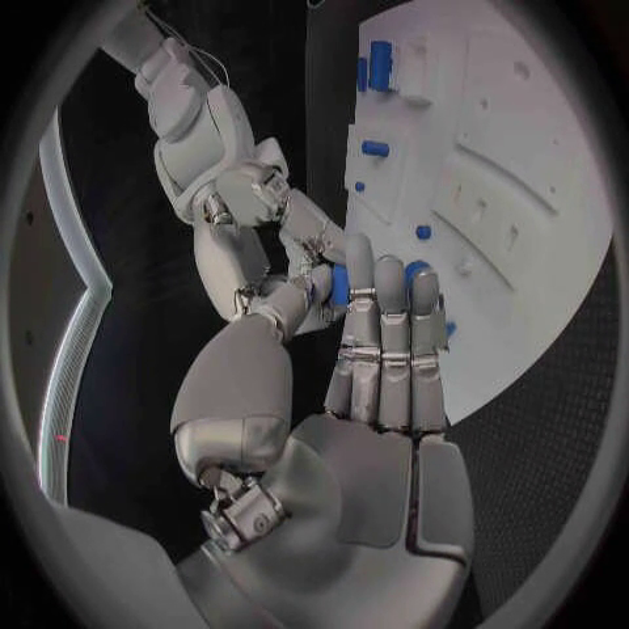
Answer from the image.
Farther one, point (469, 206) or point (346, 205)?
Point (346, 205), it's more distant.
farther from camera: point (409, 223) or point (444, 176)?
Point (409, 223) is farther.
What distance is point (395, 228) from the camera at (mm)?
I'd say 250 millimeters.
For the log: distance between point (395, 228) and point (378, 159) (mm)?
roughly 90 millimeters
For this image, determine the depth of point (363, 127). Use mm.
Around 235 millimeters.
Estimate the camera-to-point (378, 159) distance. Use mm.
About 222 millimeters.
